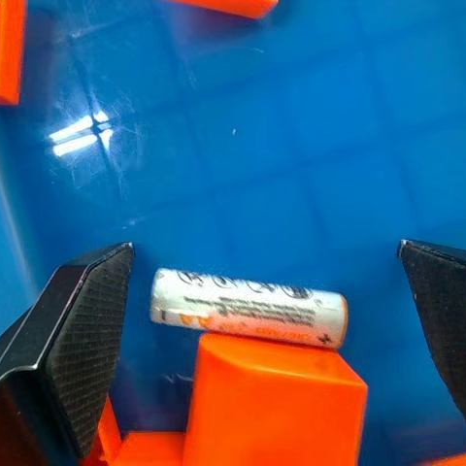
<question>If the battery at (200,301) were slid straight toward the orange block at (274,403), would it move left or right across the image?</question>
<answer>right</answer>
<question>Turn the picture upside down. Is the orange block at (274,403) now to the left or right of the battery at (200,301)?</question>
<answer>left</answer>
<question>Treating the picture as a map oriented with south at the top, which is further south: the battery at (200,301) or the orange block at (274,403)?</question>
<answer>the battery</answer>
